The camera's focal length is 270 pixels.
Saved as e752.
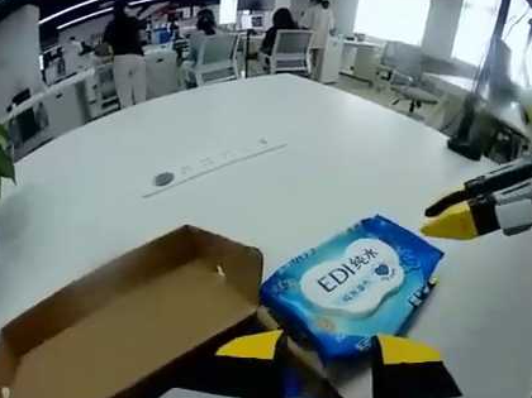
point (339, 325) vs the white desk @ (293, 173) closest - point (339, 325)
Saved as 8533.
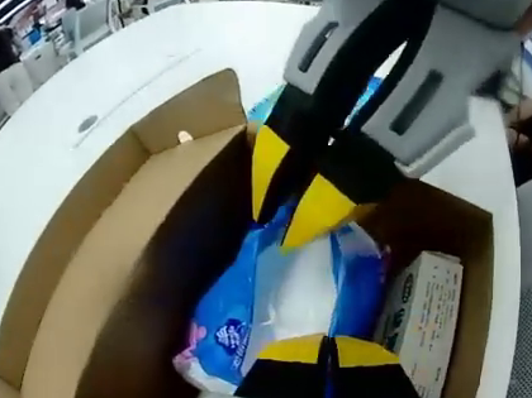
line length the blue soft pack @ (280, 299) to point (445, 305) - 8.5cm
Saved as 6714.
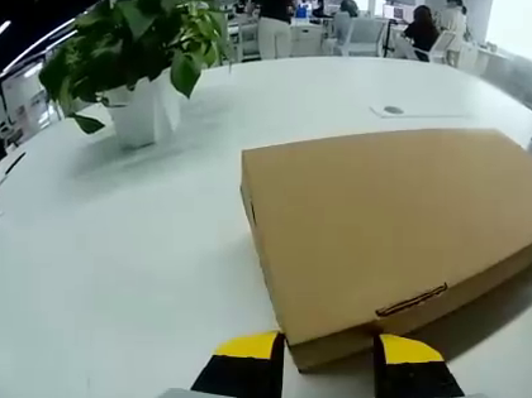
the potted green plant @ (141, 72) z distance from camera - 34.6cm
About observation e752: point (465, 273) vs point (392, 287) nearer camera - point (392, 287)
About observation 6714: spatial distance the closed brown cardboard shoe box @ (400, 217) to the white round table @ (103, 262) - 30.7cm
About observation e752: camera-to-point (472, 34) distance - 249.9cm
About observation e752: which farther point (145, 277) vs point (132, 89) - point (132, 89)
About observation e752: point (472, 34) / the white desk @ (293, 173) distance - 429.2cm
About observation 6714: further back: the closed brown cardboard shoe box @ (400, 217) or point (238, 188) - point (238, 188)
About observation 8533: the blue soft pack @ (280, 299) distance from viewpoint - 12.9cm
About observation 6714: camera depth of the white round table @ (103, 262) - 26.7cm
